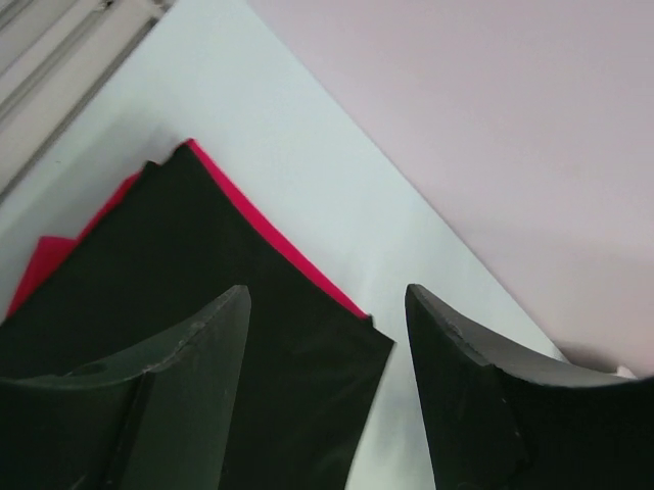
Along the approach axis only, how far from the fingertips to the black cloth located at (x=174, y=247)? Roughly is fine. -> About 9 cm.
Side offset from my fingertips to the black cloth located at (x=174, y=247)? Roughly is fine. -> 10 cm to the left, more or less.
